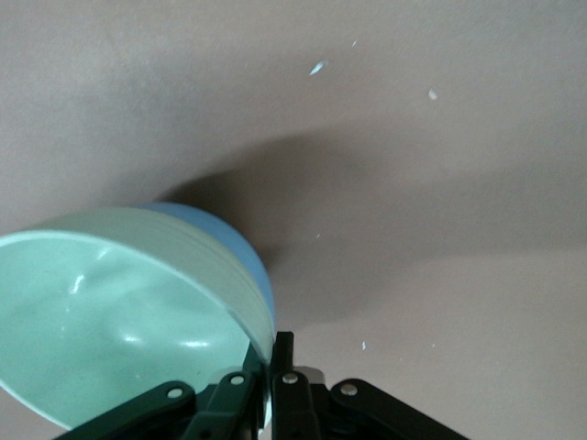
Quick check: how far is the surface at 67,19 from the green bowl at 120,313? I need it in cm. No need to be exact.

16

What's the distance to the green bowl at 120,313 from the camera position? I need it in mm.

186

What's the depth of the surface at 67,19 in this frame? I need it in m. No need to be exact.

0.19

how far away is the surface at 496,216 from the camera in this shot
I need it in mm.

200

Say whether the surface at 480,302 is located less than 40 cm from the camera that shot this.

Yes.

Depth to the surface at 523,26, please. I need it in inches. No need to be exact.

6

